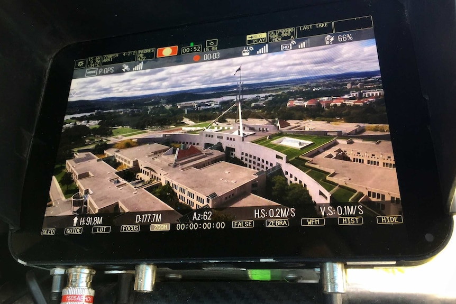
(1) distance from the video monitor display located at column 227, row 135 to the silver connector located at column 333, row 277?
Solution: 0.083 metres
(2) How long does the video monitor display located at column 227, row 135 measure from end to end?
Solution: 0.160 metres
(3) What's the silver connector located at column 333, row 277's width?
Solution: 0.010 metres
